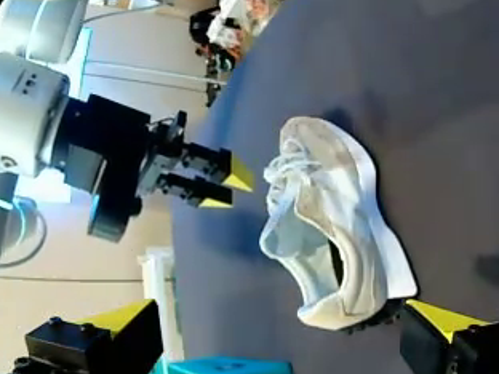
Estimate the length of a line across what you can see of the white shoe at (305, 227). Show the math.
Actual size ~ 13.7 cm
Endpoints: (261, 243), (376, 203)
Size in pixels = sqrt((376 - 261)**2 + (243 - 203)**2) = 122 px
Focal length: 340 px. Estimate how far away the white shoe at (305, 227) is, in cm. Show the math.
Distance from the camera = focal length * actual size / size in pixels = 340 * 13.7 / 122 = 38.2 cm
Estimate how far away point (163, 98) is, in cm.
262.8
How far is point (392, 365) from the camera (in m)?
0.34
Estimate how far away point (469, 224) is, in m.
0.29
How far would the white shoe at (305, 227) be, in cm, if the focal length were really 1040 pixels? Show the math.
Distance from the camera = focal length * actual size / size in pixels = 1040 * 13.7 / 122 = 116.8 cm
